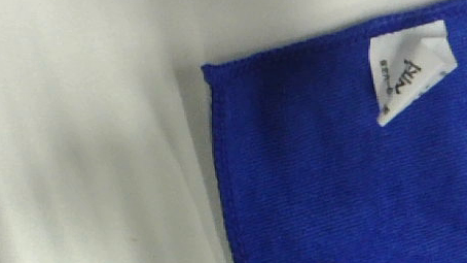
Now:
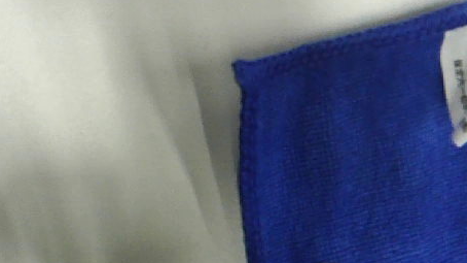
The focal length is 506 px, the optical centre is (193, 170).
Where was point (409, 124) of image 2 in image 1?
[348, 111]
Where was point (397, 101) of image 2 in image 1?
[337, 94]
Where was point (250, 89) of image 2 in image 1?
[217, 86]
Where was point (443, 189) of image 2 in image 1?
[379, 162]
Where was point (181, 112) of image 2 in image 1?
[169, 107]
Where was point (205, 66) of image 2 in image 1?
[186, 71]
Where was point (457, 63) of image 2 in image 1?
[382, 63]
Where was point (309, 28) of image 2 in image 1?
[264, 39]
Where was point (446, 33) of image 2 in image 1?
[372, 40]
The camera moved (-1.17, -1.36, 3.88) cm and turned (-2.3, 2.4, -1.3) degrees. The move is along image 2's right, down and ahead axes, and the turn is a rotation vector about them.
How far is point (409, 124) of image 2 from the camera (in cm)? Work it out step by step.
Same point in image 1: (348, 111)
Lens distortion: small
Corrected for the turn = (348, 111) rotated by (2.3, -2.4, 1.3) degrees = (327, 94)
Parallax in x = 327 - 409 = -82 px
Pixels from centre = 327 - 193 = 134 px
Depth = (focal length · move right - pixels from centre · move ahead) / parallax = (506 · (-1.17) - 134 · 3.88) / (-82) = (-592.02 - 519.92) / (-82) = -1111.94 / (-82) = 13.6 cm
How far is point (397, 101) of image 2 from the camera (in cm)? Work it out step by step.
Same point in image 1: (337, 94)
Lens distortion: small
Corrected for the turn = (337, 94) rotated by (2.3, -2.4, 1.3) degrees = (317, 77)
Parallax in x = 317 - 397 = -80 px
Pixels from centre = 317 - 193 = 124 px
Depth = (focal length · move right - pixels from centre · move ahead) / parallax = (506 · (-1.17) - 124 · 3.88) / (-80) = (-592.02 - 481.12) / (-80) = -1073.14 / (-80) = 13.4 cm
